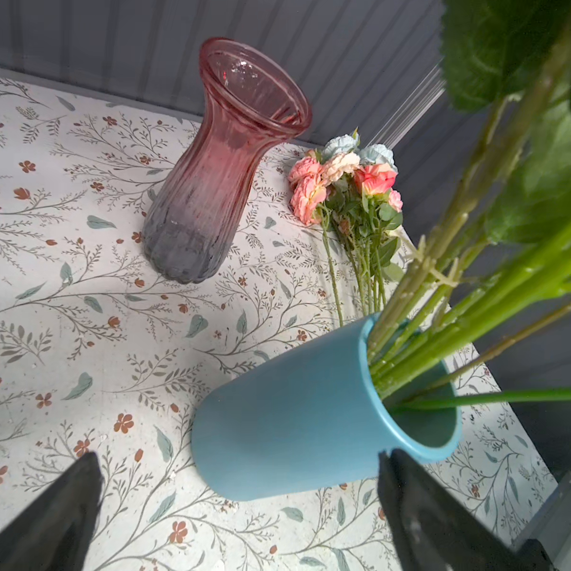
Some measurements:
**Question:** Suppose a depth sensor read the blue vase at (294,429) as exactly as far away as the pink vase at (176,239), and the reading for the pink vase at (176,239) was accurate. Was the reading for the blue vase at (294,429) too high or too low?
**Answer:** too high

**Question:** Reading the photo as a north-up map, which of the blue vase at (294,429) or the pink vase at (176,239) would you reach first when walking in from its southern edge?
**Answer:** the blue vase

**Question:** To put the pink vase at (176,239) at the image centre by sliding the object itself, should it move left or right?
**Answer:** right

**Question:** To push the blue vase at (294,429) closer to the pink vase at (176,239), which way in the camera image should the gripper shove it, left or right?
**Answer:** left

